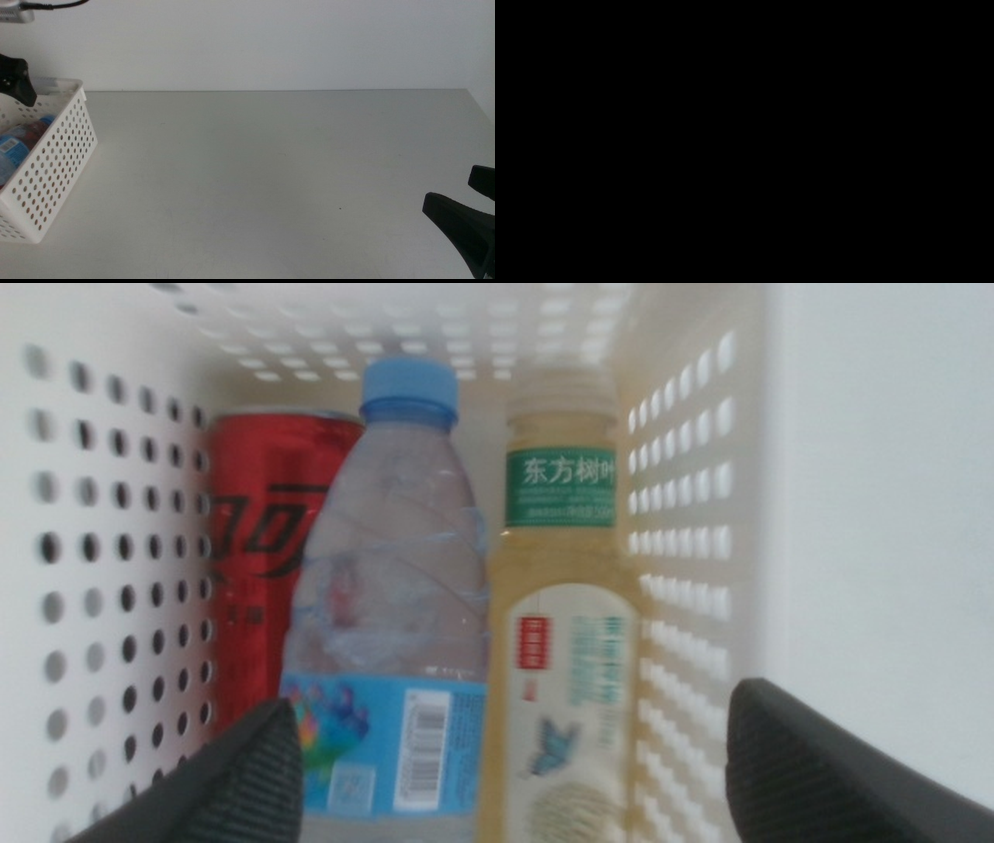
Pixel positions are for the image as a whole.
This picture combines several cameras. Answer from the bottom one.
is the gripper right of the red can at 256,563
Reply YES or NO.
YES
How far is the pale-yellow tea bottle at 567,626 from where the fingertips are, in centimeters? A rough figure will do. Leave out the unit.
11
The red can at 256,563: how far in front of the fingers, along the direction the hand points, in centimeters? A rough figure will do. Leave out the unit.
13
